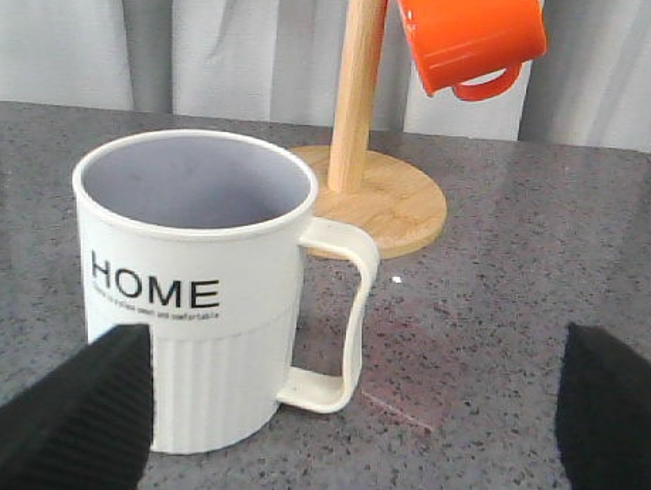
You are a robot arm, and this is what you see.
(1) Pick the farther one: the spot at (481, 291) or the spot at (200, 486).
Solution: The spot at (481, 291).
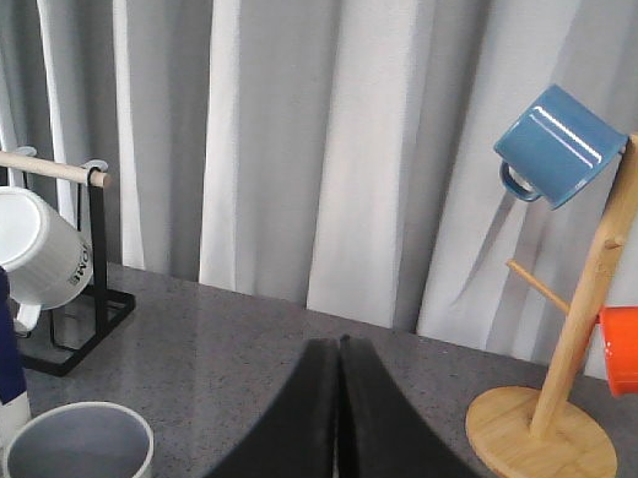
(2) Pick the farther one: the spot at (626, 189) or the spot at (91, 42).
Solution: The spot at (91, 42).
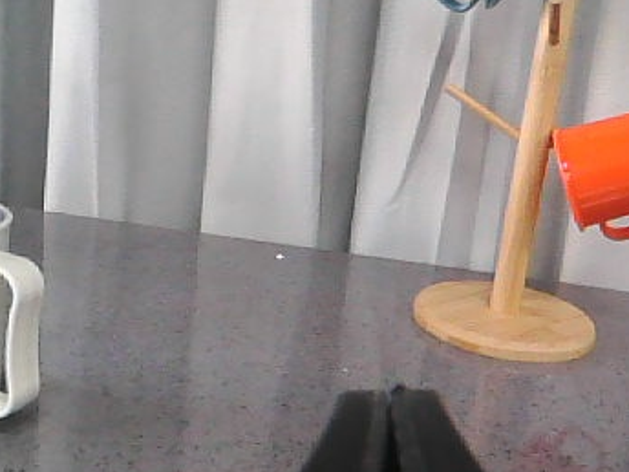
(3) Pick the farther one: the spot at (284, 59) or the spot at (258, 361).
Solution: The spot at (284, 59).
